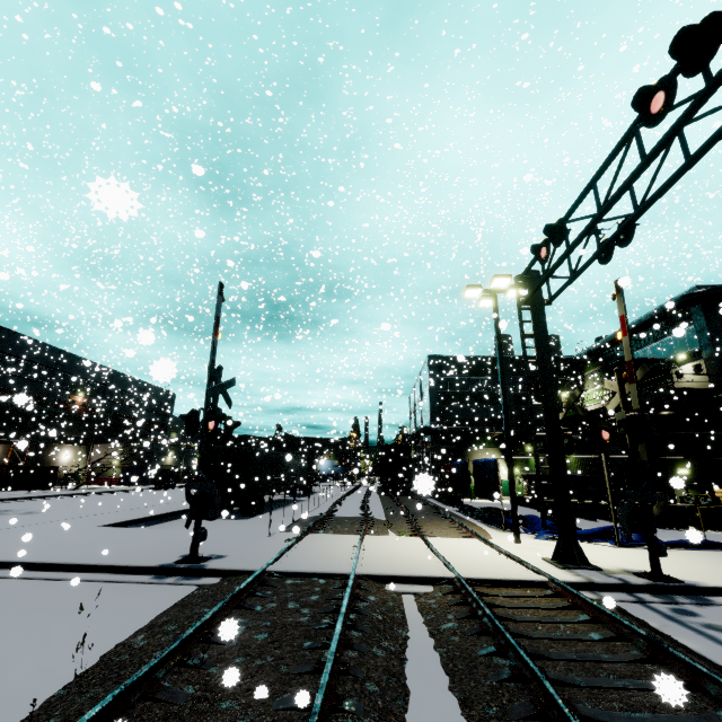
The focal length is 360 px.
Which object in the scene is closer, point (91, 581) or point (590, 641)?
point (590, 641)

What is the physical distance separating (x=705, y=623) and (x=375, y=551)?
7346mm

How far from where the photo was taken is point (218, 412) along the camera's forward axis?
10.2m

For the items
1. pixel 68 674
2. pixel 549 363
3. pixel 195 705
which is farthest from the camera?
pixel 549 363

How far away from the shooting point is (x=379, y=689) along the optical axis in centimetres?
431

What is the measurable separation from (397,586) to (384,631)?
246cm

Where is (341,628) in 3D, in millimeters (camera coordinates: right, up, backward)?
(-290, -3934, -5301)

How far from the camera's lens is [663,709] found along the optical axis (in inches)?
159

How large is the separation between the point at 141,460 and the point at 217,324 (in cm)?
4456

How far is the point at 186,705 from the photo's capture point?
154 inches

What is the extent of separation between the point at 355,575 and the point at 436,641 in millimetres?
3004

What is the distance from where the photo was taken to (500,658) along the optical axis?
5.04m

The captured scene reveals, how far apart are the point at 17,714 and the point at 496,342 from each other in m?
14.9

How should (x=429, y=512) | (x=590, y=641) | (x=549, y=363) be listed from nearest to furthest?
1. (x=590, y=641)
2. (x=549, y=363)
3. (x=429, y=512)

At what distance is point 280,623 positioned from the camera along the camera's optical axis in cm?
598

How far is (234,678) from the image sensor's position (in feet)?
7.73

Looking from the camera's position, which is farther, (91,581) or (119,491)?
(119,491)

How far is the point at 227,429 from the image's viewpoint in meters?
10.5

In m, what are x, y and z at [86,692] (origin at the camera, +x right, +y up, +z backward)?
(-3.14, -3.78, -4.12)

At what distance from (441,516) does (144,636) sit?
16.9 metres

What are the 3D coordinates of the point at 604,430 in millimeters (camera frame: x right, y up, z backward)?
(6661, -1901, -9891)

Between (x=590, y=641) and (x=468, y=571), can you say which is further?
(x=468, y=571)

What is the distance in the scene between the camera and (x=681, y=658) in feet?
15.3
